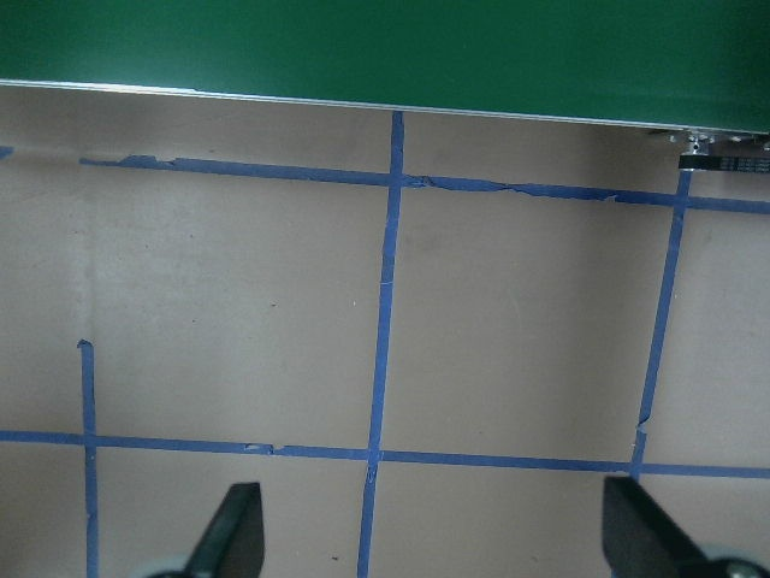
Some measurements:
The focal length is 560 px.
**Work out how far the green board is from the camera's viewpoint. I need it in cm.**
37.4

